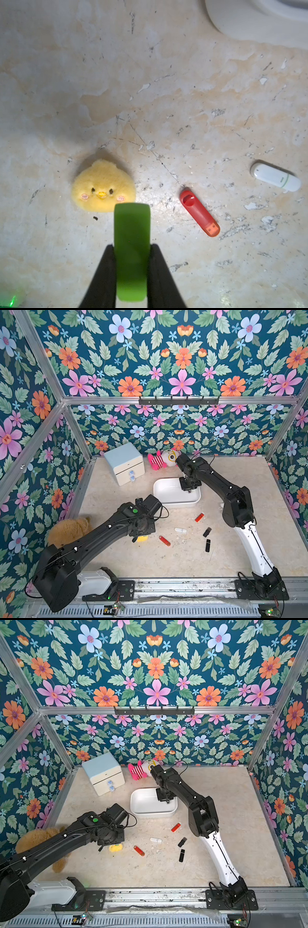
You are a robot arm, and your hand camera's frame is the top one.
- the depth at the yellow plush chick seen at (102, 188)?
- I'd say 6.1 inches.
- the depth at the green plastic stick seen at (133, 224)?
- I'd say 3.2 inches.
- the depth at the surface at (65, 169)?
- I'd say 6.9 inches.
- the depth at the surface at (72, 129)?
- I'd say 6.6 inches.
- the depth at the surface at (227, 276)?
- I'd say 9.1 inches.
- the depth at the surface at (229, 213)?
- I'd say 8.4 inches.
